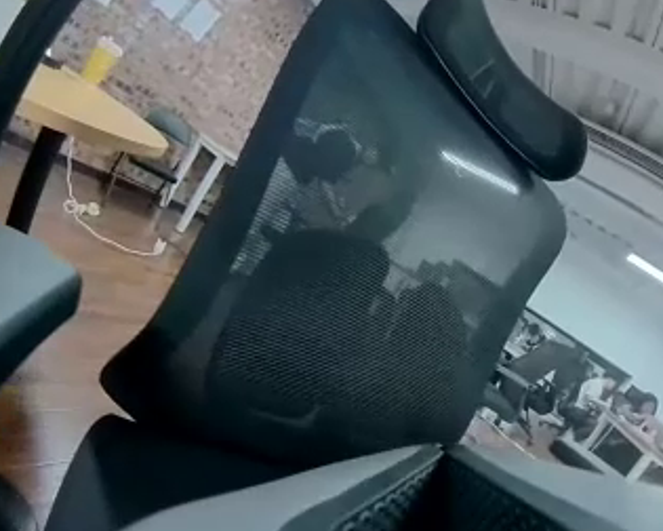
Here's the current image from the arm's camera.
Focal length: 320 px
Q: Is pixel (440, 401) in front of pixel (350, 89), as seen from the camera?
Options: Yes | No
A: No
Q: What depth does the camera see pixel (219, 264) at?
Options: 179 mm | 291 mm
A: 291 mm
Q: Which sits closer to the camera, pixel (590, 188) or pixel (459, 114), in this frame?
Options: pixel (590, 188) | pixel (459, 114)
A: pixel (459, 114)
